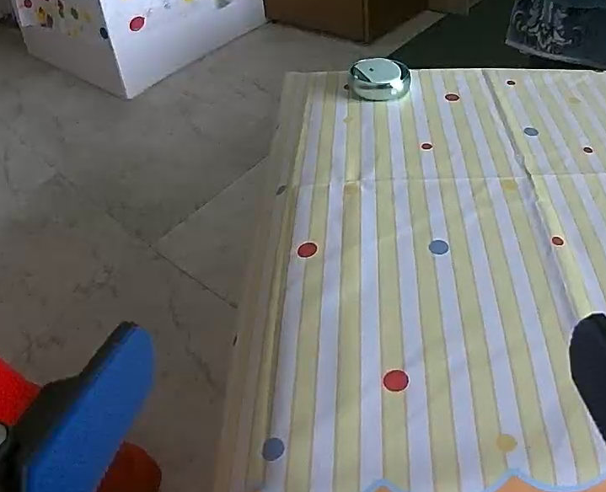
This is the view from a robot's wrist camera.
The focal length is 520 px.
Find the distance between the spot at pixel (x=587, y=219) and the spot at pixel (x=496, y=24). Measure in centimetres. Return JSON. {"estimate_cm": 144.0}
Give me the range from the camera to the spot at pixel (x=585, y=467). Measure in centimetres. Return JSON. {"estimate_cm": 23.7}
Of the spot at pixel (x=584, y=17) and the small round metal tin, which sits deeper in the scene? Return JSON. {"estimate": "spot at pixel (x=584, y=17)"}
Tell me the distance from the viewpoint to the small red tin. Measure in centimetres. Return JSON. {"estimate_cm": null}
